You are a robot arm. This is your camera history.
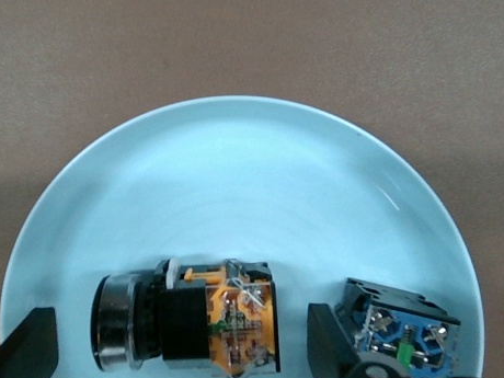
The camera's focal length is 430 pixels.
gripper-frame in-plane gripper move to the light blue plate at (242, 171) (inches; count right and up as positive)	[0.9, 2.1]
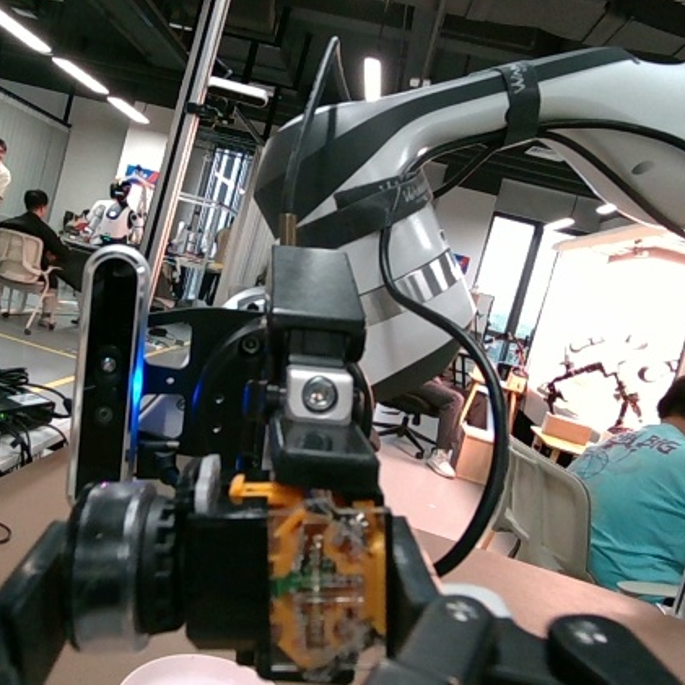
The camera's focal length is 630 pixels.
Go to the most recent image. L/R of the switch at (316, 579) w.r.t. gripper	right
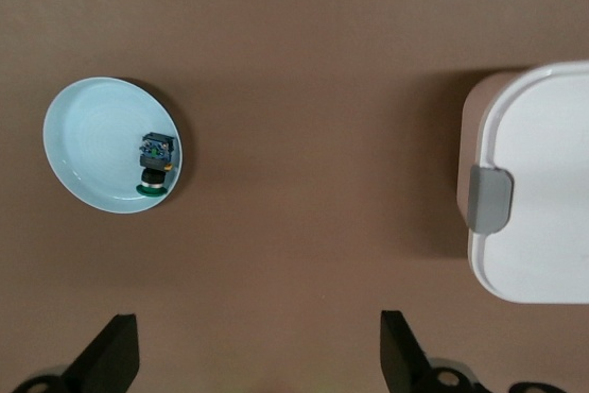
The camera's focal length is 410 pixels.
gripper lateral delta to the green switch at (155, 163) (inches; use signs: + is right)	-6.2
